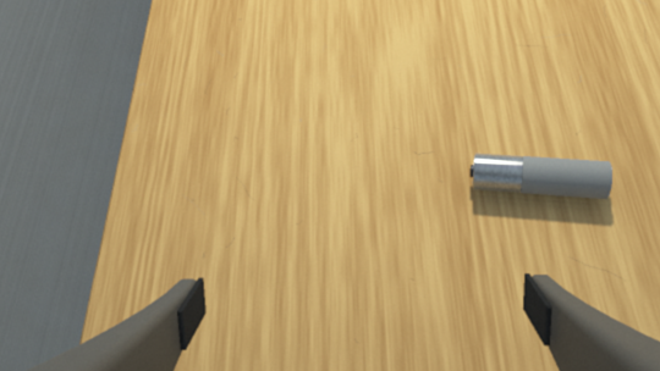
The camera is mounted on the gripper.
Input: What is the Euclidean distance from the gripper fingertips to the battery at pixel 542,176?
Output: About 10.6 centimeters.
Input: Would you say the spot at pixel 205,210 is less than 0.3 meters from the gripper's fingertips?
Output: Yes.
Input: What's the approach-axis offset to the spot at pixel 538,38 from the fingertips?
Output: About 14.6 centimeters.
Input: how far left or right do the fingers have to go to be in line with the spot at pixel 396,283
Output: Right by 1.3 centimeters.
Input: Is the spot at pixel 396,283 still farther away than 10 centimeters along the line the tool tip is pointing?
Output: No.
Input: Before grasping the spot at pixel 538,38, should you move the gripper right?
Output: Yes.
